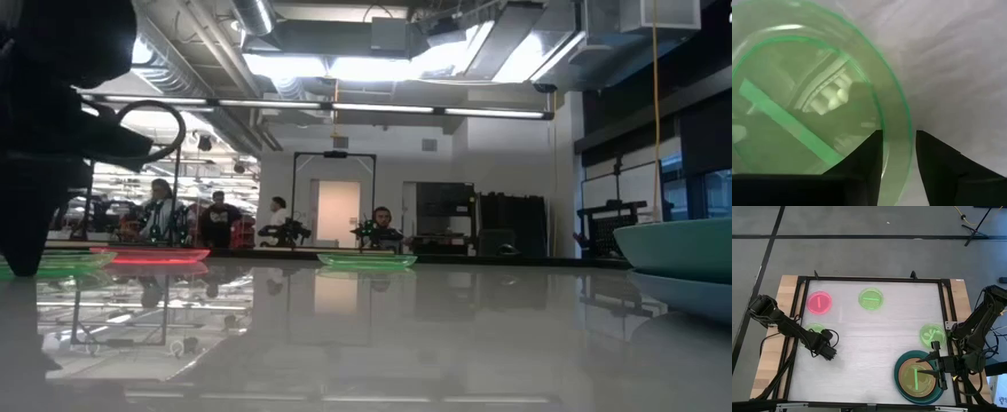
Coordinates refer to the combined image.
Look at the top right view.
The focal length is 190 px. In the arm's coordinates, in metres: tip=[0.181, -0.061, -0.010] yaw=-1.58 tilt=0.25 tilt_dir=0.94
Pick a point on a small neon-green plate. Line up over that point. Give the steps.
Small neon-green plate: pixel (799, 103)
Where the gripper would land: (900, 131)
Error right in the image: about -0.070 m
Error up in the image: about 0.016 m
Image right, in the arm's axes = (cos(yaw), sin(yaw)) = (cos(-1.58), sin(-1.58)) = (-0.009, -1.000)
Image up, in the arm's axes = (-sin(yaw), cos(yaw)) = (1.000, -0.009)
Move = error right * image right + error up * image up = -0.070 * (-0.009, -1.000) + 0.016 * (1.000, -0.009) = (0.017, 0.070) m
Goal = tip + move = (0.181, -0.061) + (0.017, 0.070) = (0.198, 0.009) m
Distance to move = sqrt(0.017^2 + 0.070^2) = 0.072 m
Lined up to begin with (within 0.02 m)? 0.072 >= 0.02, so no
